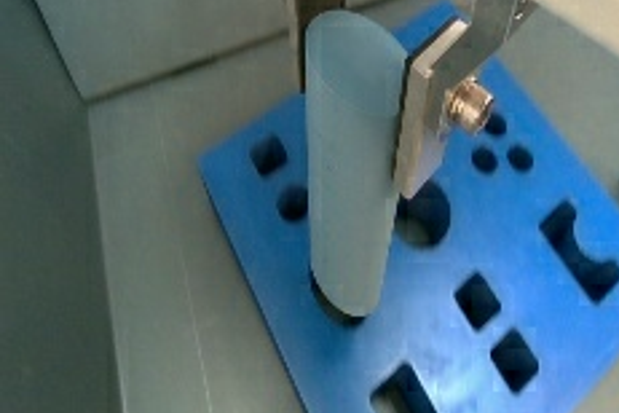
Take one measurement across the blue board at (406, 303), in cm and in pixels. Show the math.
Real span ≈ 23.5 cm
Edge pixels: (285, 361), (615, 205)
Span in pixels = √((615 − 285)² + (361 − 205)²) = 365 px
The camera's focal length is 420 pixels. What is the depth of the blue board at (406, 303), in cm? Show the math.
Distance = focal length × real span / span in pixels = 420 × 23.5 / 365 = 27.0 cm
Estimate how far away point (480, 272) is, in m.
0.265
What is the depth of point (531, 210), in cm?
28.3
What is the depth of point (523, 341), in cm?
25.2
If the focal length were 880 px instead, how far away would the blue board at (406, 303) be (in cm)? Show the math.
Distance = focal length × real span / span in pixels = 880 × 23.5 / 365 = 56.7 cm
